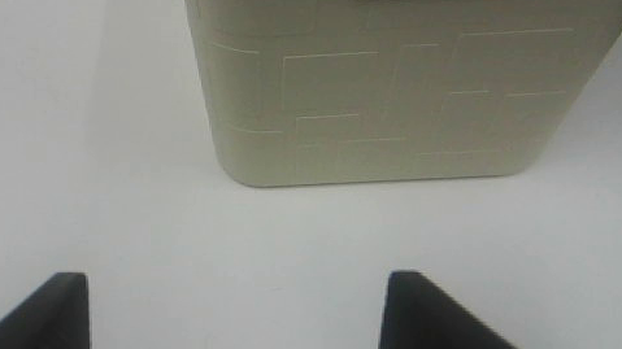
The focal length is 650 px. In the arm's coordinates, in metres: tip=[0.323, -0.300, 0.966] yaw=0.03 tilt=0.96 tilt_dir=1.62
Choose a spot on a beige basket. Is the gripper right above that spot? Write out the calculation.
Beige basket: pixel (390, 43)
Spot straight below the gripper: below the picture
Error right in the picture ~ 0.075 m
Error up in the picture ~ 0.173 m
Picture right, in the arm's axes = (cos(yaw), sin(yaw)) = (cos(0.03), sin(0.03)) = (1.000, 0.030)
Picture up, in the arm's axes = (-sin(yaw), cos(yaw)) = (-0.030, 1.000)
Move = error right * picture right + error up * picture up = 0.075 * (1.000, 0.030) + 0.173 * (-0.030, 1.000) = (0.070, 0.175) m
Target = tip + move = (0.323, -0.300) + (0.070, 0.175) = (0.393, -0.125) m
Length of the move = sqrt(0.070**2 + 0.175**2) = 0.188 m
Lined up (within 0.02 m)? 0.188 >= 0.02, so no
